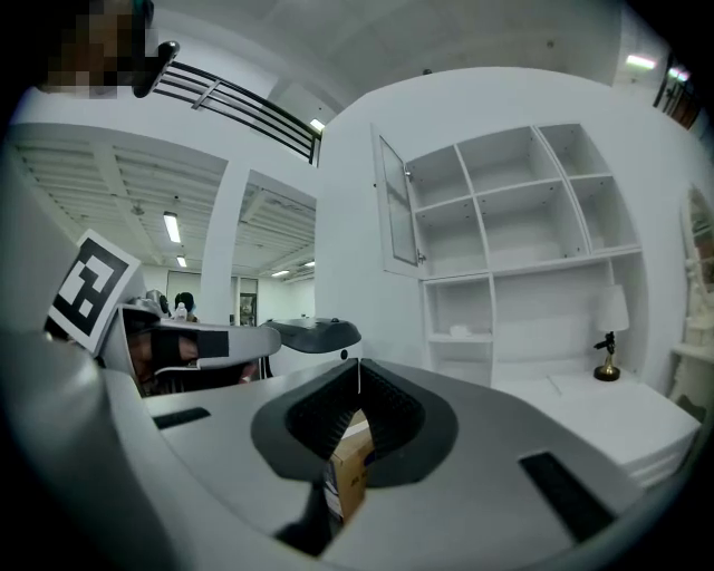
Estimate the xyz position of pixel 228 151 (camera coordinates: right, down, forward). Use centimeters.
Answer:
(-136.8, -138.8, 122.3)

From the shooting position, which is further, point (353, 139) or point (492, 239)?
point (353, 139)

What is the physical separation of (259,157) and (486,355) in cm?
266.1

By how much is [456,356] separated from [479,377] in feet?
0.552

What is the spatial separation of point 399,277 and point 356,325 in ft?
1.820

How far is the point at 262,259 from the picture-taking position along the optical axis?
459.2 centimetres

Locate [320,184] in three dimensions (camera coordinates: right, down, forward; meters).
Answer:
(-0.498, -1.293, 1.992)

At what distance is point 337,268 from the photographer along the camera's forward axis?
1619 mm

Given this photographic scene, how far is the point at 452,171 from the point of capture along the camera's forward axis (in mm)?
804

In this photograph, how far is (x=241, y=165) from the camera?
4.420ft

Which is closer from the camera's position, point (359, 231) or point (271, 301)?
point (359, 231)

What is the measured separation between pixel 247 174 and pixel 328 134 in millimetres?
1480

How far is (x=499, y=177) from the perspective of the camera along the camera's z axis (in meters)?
0.670

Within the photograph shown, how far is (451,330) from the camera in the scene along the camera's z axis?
0.653 m

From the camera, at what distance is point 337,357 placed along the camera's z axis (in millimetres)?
824

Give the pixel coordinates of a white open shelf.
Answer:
(524, 268)

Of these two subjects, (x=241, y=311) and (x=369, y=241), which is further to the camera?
(x=241, y=311)

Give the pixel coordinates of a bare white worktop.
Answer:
[608, 419]

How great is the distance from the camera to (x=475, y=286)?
75.9 cm
